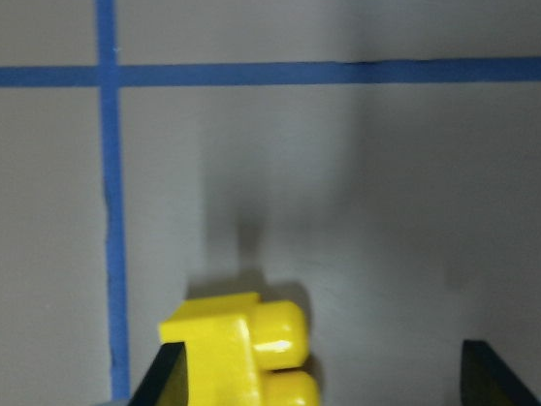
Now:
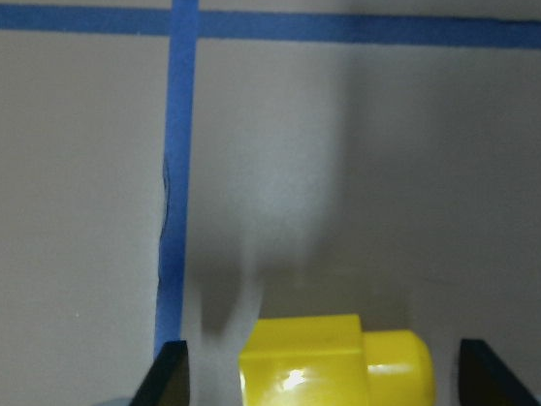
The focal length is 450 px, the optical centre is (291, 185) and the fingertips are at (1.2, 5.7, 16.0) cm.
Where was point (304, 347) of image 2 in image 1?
[207, 318]
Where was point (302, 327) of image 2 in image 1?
[212, 305]
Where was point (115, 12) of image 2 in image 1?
[54, 69]
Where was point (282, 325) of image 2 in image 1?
[198, 304]
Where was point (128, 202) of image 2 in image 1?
[78, 215]
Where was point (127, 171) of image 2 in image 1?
[75, 192]
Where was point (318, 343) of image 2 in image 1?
[219, 315]
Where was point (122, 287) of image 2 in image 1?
[80, 282]
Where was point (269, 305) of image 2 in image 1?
[191, 290]
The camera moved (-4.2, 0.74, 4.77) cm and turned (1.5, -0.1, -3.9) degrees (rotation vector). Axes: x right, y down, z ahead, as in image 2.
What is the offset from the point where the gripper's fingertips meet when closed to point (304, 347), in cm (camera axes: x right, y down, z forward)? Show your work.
In image 1: (207, 318)
Lens distortion: small
Without the rotation = (207, 318) rotated by (-1.5, 0.1, 3.9) degrees = (198, 325)
Shift in x = 198 - 304 = -106 px
Pixels from centre = 198 - 291 = -93 px
Depth = (focal length * move right - pixels from centre * move ahead) / shift = (450 * (-4.2) - (-93) * 4.77) / (-106) = (-1890 - (-443.61)) / (-106) = -1446.39 / (-106) = 13.6 cm
Right of the camera = (x - centre x) * depth / focal length = (304 - 291) * 13.6 / 450 = 0.4 cm
Down from the camera = (y - centre y) * depth / focal length = (347 - 185) * 13.6 / 450 = 4.9 cm
From the fingertips = (right, down, depth) - fingertips = (0.4, 4.9, 13.6) - (1.2, 5.7, 16.0) = (-0.8, -0.8, -2.4) cm
Would the fingertips close on that exact spot? maybe
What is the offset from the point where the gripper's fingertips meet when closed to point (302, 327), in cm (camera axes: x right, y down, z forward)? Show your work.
In image 1: (212, 305)
Lens distortion: small
Without the rotation = (212, 305) rotated by (-1.5, 0.1, 3.9) degrees = (204, 312)
Shift in x = 204 - 302 = -98 px
Pixels from centre = 204 - 291 = -87 px
Depth = (focal length * move right - pixels from centre * move ahead) / shift = (450 * (-4.2) - (-87) * 4.77) / (-98) = (-1890 - (-414.99)) / (-98) = -1475.01 / (-98) = 15.1 cm
Right of the camera = (x - centre x) * depth / focal length = (302 - 291) * 15.1 / 450 = 0.4 cm
Down from the camera = (y - centre y) * depth / focal length = (327 - 185) * 15.1 / 450 = 4.8 cm
From the fingertips = (right, down, depth) - fingertips = (0.4, 4.8, 15.1) - (1.2, 5.7, 16.0) = (-0.8, -0.9, -0.9) cm
Would the fingertips close on that exact spot? maybe
